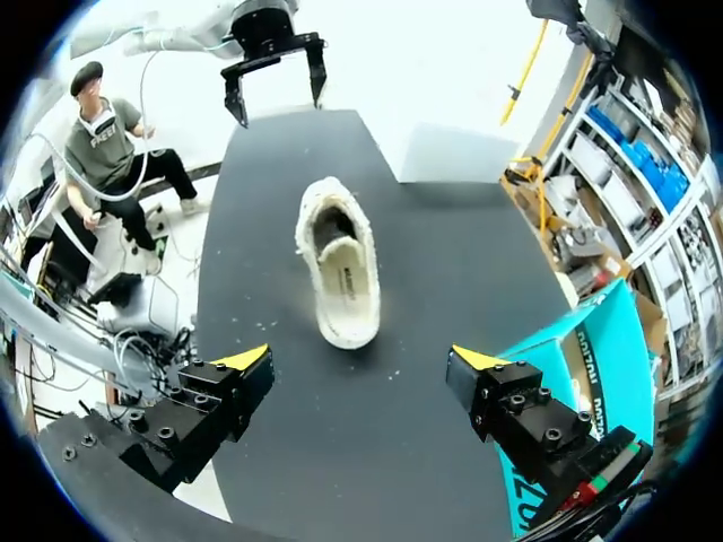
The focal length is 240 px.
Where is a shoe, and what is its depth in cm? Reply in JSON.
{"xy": [338, 265], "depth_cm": 32.0}
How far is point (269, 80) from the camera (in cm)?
101.2
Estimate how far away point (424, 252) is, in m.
0.384
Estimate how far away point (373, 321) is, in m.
0.266
